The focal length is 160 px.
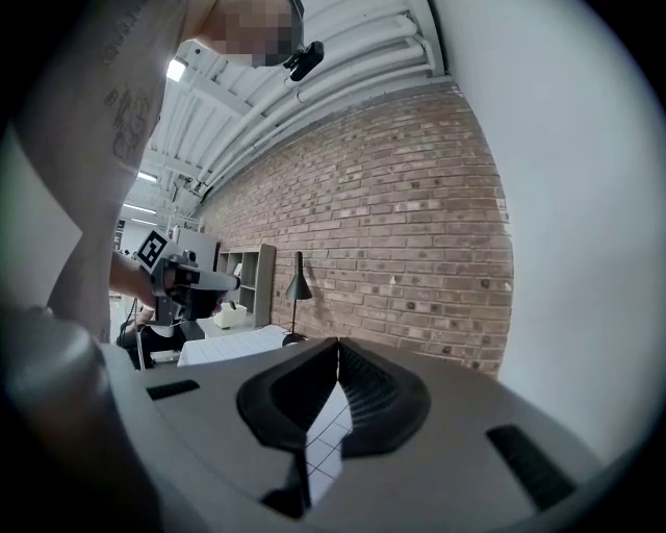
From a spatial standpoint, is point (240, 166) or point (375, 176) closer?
point (375, 176)

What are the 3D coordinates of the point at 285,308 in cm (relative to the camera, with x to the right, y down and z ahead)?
(-35.5, 31.9, 105.5)

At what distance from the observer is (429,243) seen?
643 millimetres

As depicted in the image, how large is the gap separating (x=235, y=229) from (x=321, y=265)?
1.363 metres

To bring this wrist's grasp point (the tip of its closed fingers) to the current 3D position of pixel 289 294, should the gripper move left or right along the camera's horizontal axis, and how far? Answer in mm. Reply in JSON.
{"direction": "left", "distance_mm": 231}

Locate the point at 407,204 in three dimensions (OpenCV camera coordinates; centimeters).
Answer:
(35.1, -28.9, 70.8)

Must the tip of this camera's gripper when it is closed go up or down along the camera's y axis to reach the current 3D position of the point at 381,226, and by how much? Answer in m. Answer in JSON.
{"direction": "up", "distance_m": 0.240}

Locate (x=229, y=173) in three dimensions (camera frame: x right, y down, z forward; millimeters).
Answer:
(-1739, -1471, 2069)

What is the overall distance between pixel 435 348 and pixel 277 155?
2.022m

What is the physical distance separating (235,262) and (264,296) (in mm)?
603

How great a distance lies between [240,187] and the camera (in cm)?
176.7

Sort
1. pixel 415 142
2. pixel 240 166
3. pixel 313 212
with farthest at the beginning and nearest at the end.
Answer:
pixel 240 166 > pixel 313 212 > pixel 415 142

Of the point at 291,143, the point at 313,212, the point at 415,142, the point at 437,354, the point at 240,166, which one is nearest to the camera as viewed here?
the point at 437,354

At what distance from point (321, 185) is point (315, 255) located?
0.488 metres

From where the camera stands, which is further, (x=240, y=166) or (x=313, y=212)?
(x=240, y=166)

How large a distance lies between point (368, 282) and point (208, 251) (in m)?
2.065

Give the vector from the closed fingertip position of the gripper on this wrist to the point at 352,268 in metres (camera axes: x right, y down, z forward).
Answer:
(0.093, -0.028, 0.720)

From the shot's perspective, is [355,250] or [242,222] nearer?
[355,250]

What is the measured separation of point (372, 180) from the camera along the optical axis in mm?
820

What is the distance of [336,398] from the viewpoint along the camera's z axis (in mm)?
457

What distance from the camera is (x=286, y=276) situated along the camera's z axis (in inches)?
42.44

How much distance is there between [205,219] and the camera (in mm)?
2604

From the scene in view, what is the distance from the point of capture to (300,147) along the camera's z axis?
1220 mm

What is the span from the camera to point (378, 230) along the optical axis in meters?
0.773

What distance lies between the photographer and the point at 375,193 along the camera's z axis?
803mm

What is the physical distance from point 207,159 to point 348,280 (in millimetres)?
3345

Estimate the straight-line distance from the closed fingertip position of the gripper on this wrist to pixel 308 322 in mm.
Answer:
903
